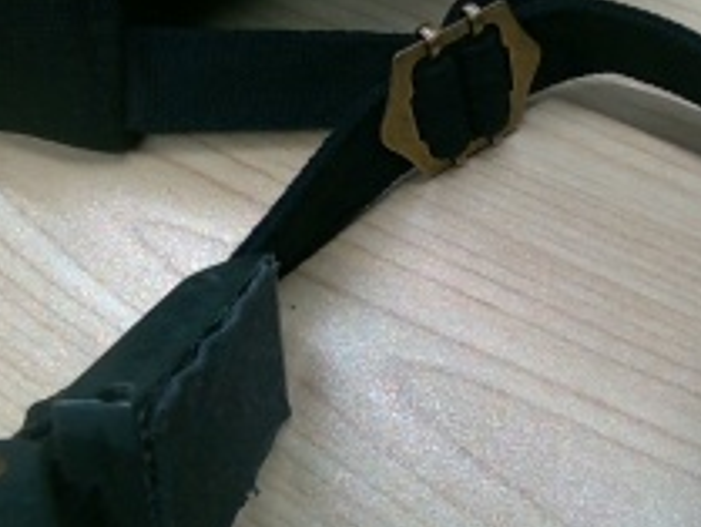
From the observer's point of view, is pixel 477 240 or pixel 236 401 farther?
pixel 477 240

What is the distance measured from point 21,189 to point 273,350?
7.0 centimetres

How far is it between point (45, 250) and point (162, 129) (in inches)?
1.09

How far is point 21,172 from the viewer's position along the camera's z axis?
0.454 ft

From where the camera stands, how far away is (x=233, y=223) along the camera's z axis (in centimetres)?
12.5

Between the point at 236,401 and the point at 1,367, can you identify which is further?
the point at 1,367

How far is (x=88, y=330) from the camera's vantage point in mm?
121

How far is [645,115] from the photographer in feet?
0.399

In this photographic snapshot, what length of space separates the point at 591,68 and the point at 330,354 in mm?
66

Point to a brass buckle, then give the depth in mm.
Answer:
(457,88), 116 mm

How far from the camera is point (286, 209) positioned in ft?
0.360

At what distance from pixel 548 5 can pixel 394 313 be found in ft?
0.184

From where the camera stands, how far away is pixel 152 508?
0.067 m

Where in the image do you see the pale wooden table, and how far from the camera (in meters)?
[581, 518], 0.094 meters

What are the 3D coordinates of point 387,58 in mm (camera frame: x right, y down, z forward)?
(6, -34, 122)

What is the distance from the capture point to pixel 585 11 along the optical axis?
11.3cm

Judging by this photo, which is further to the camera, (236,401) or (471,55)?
(471,55)

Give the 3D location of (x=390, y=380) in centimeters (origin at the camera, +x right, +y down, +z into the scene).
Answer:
(0.6, 1.7, 10.8)

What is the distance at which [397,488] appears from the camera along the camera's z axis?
0.100m
